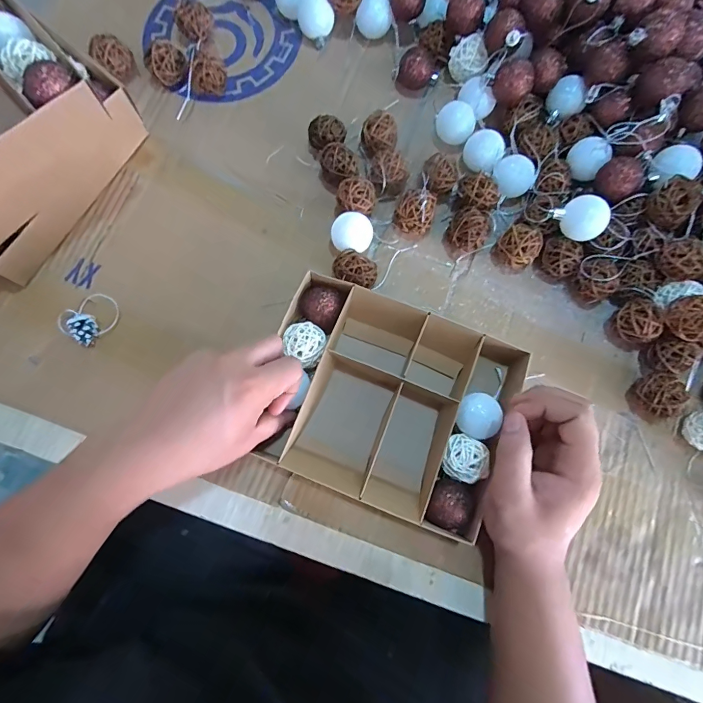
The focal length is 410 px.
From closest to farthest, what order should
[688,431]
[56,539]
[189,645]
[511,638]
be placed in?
[56,539] → [511,638] → [688,431] → [189,645]

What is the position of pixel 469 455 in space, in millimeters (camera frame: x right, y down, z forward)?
(93, 82, 321)

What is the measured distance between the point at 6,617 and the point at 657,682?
484 millimetres

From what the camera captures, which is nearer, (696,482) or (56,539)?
(56,539)

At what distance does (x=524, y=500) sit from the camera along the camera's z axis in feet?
0.903

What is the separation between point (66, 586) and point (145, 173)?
0.378 meters

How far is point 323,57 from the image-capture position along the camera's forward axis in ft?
1.503

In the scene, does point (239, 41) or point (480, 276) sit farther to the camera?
point (239, 41)

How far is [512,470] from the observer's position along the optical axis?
28.3cm

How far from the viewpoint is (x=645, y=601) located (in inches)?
13.33

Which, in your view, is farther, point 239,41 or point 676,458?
point 239,41

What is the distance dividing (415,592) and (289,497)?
5.22 inches

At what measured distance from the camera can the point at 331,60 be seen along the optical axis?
0.457 meters

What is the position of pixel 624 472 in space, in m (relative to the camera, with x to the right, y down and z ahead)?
(0.244, 0.108, 0.362)

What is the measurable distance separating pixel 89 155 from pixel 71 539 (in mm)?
308

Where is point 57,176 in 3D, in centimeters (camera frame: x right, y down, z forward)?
(-24.7, -14.7, 34.1)

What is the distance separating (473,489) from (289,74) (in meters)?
0.474

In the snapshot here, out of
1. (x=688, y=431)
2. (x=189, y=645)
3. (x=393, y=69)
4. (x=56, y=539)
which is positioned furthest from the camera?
(x=393, y=69)

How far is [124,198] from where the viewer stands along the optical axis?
16.26 inches

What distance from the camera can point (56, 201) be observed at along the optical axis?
0.363 metres

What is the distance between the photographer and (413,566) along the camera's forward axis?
0.346 m

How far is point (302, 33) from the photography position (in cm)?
45.5

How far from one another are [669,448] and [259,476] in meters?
0.369
